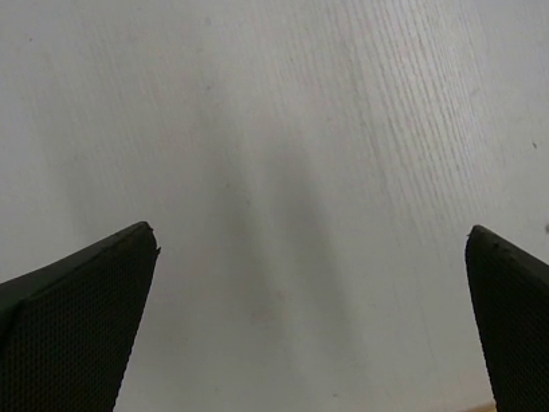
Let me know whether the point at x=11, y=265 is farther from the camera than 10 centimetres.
yes
